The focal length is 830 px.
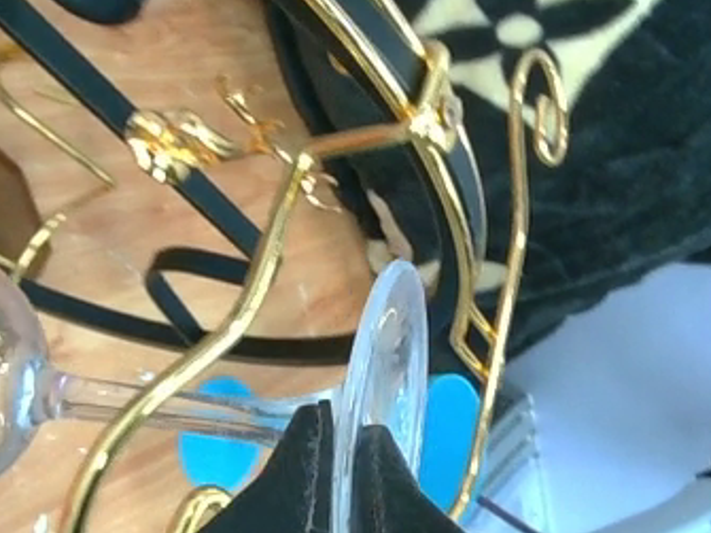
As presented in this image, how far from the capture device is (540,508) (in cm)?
95.8

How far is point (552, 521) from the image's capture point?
0.965 meters

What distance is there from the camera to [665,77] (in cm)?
50.6

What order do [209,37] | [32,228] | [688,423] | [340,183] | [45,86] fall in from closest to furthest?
[32,228], [45,86], [209,37], [340,183], [688,423]

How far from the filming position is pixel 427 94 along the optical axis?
0.543 feet

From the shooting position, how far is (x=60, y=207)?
1.444 ft

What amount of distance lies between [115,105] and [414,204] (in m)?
0.378

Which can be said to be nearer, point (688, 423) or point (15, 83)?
point (15, 83)

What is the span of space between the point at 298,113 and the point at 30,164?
0.233 metres

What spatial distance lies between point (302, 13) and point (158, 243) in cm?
36.5

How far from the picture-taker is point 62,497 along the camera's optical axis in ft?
1.406

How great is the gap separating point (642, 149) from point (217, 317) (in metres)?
0.289

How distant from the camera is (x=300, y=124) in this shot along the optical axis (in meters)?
0.617

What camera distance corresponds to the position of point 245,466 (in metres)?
0.534

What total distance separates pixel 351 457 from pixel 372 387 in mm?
35

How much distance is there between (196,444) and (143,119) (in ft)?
1.071

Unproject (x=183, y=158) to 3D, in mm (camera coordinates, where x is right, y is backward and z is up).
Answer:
(-46, -224, 29)

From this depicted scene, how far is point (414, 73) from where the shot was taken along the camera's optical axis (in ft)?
0.543

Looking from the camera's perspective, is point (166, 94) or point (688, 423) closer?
point (166, 94)

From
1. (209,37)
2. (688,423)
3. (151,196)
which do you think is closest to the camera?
(151,196)

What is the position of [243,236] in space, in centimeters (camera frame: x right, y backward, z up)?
(-3.5, -25.8, 0.9)

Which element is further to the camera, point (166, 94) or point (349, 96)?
point (349, 96)

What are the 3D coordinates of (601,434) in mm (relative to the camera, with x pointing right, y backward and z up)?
(271, -904, -185)
